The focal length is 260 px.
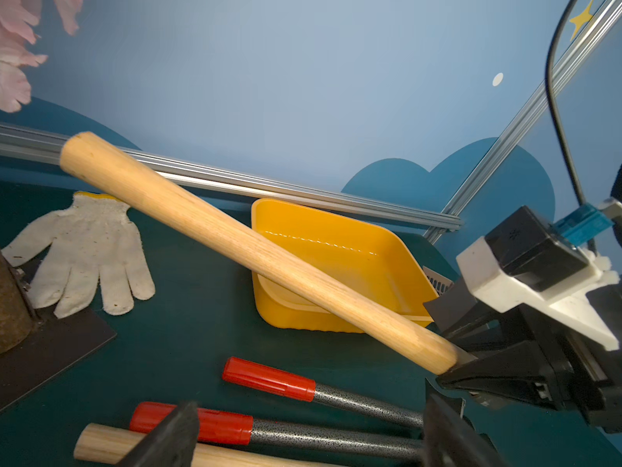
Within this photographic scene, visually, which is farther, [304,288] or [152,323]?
[152,323]

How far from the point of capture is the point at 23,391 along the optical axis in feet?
0.718

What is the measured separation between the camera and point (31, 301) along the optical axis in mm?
260

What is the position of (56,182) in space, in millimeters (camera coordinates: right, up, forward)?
(-395, 73, 409)

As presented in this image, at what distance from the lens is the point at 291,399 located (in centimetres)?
30.5

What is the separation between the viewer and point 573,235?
0.418 ft

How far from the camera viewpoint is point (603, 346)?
0.468 ft

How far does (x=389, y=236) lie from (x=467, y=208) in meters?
0.342

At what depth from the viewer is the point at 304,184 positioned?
1.910 feet

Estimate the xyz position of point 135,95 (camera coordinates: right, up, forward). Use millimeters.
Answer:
(-255, 186, 393)

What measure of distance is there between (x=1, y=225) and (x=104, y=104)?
0.197 m

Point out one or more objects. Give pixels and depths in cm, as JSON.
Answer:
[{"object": "yellow-orange storage box", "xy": [345, 259], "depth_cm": 55.6}, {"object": "small hoe", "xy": [248, 250], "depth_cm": 15.9}, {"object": "dark base plate", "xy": [42, 355], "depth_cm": 24.2}]

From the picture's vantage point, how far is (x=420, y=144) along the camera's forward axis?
0.623m

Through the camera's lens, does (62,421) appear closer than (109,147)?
No

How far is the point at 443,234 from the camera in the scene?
83.0 centimetres

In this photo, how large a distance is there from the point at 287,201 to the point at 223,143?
0.495 feet

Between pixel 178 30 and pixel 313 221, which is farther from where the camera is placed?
pixel 313 221

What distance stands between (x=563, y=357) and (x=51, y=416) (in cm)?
39.3
